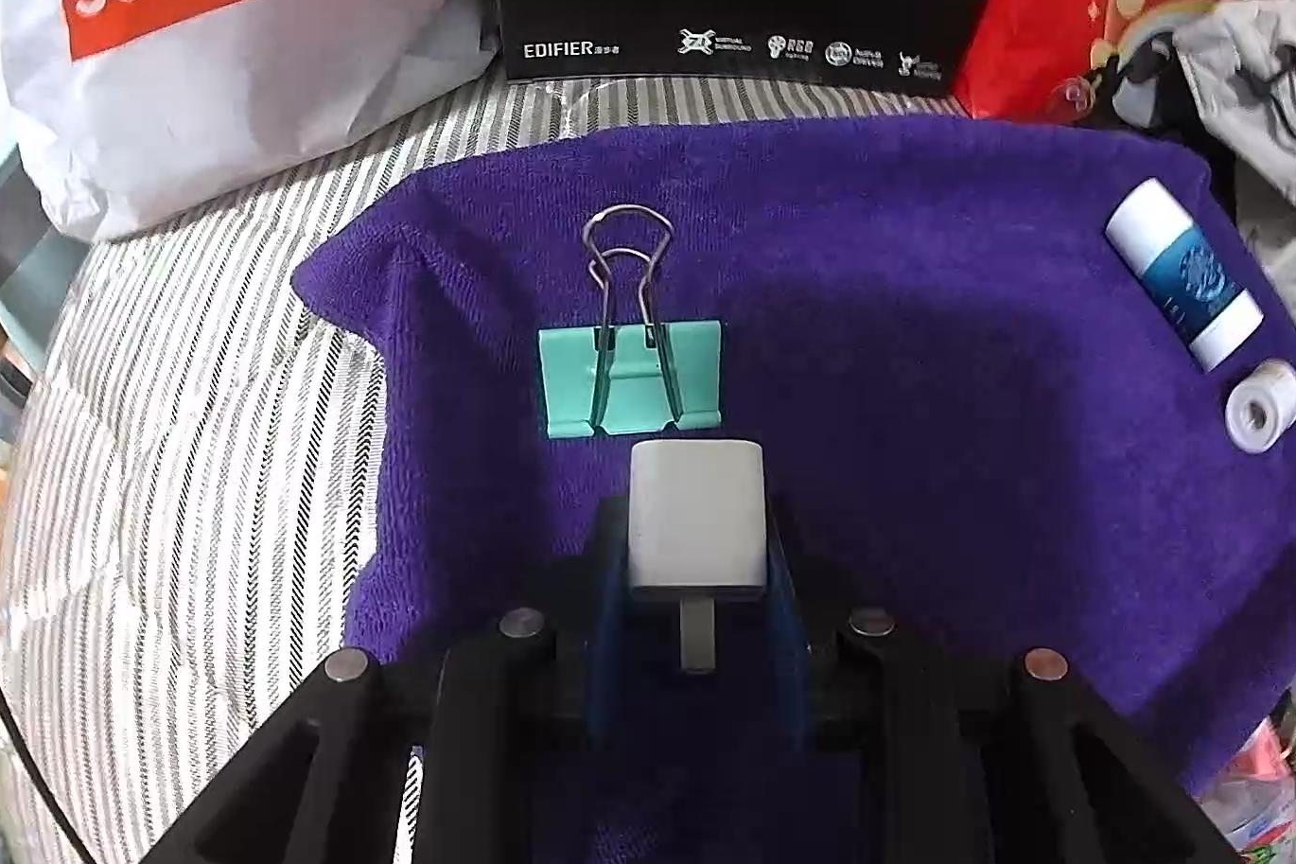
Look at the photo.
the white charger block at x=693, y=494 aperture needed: 1.0 in
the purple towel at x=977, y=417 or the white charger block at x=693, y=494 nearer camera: The white charger block
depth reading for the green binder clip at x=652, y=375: 5.2 in
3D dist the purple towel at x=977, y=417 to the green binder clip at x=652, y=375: 3.6 in
